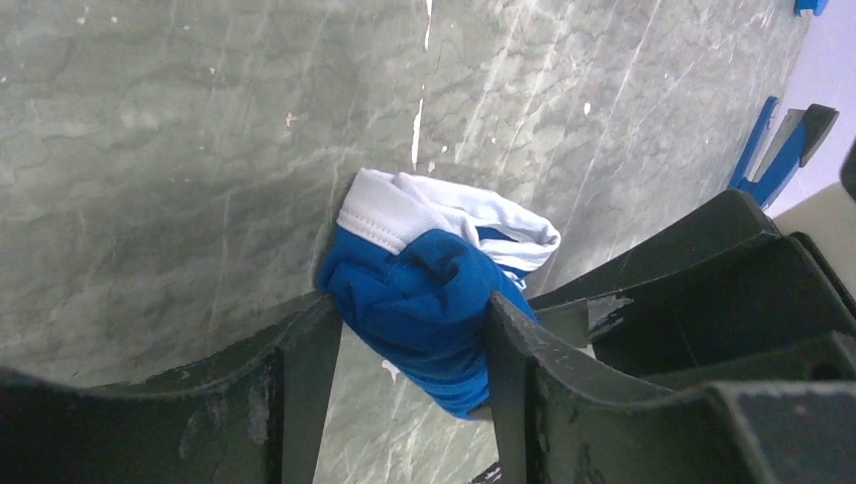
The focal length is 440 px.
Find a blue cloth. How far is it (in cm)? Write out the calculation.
Position in the image: (411, 296)
Edge pixels: (379, 353), (471, 245)
Size in the image = √((471 - 379)² + (353 - 245)²) = 142 px
Physical size ≈ 4.5 cm
Depth = focal length · physical size / size in the image = 440 · 4.5 / 142 = 13.9 cm
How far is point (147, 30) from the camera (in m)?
0.095
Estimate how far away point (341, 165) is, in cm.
13.9
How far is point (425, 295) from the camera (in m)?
0.136
